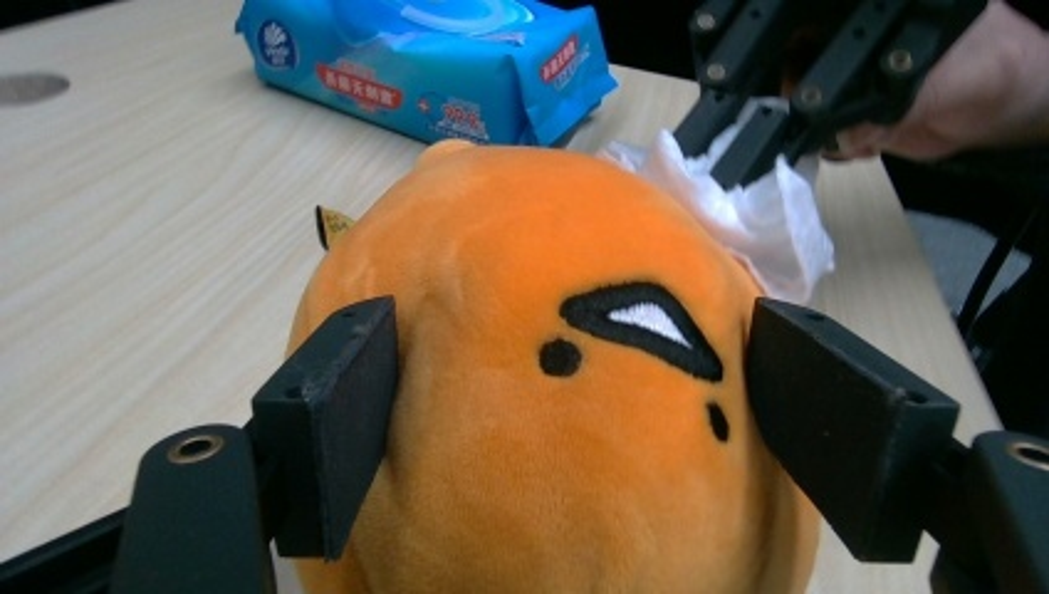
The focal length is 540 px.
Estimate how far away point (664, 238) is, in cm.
9.5
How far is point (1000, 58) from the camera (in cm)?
19.2
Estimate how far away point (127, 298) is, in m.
0.203
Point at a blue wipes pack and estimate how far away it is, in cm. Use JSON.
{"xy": [483, 70], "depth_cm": 26.5}
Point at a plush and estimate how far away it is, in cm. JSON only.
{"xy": [580, 476], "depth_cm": 7.7}
